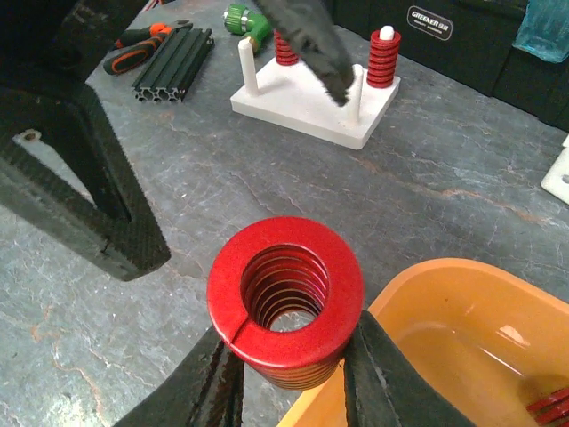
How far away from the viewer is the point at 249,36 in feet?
1.491

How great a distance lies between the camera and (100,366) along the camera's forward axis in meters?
0.232

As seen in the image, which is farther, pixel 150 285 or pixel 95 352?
pixel 150 285

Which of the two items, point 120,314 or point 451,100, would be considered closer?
point 120,314

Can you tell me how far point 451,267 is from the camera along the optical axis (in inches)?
7.36

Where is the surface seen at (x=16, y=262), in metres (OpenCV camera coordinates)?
(-0.225, 0.043, 0.288)

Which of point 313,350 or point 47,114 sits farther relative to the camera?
point 47,114

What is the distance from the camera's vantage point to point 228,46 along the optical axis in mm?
485

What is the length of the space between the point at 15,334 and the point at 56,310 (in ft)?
0.097

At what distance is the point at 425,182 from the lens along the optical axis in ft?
1.016

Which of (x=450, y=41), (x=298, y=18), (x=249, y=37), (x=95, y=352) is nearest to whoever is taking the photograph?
(x=298, y=18)

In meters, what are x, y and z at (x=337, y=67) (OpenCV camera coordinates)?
(0.011, -0.029, 0.068)

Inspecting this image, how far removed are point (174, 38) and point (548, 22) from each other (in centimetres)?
41.8

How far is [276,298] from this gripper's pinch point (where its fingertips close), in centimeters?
0.9

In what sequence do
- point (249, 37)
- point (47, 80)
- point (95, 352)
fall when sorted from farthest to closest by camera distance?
point (249, 37)
point (95, 352)
point (47, 80)

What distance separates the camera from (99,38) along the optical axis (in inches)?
4.21

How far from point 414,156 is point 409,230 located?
88 millimetres

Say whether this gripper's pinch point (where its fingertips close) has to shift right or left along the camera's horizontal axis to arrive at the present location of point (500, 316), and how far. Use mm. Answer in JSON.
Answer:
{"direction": "right", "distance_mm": 124}

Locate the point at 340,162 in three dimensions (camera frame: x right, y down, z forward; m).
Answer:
(0.056, -0.048, 0.333)

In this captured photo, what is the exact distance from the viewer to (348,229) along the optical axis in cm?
28.6

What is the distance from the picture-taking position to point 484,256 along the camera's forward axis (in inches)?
10.26

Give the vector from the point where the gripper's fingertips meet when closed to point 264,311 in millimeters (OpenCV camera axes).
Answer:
(-6, -5, 2)

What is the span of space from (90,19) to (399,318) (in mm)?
208

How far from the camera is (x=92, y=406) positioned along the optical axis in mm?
217

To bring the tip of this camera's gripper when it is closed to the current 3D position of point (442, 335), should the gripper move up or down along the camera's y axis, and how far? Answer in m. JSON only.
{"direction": "down", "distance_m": 0.048}

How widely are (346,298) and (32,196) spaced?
76mm

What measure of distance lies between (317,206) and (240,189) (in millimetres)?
74
